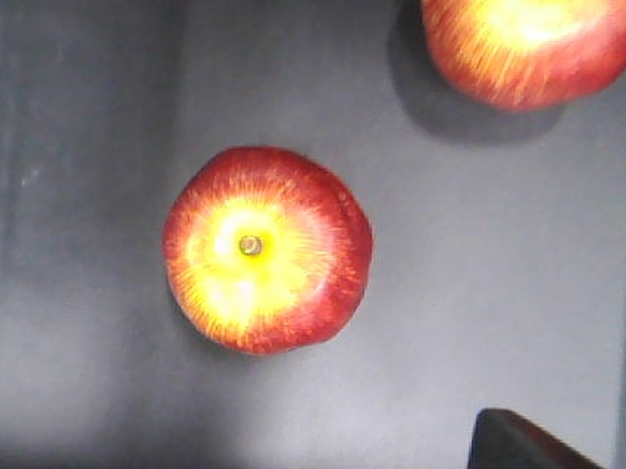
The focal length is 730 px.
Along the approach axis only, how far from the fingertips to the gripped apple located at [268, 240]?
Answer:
12.0cm.
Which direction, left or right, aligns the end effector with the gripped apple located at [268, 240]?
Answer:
The answer is right.
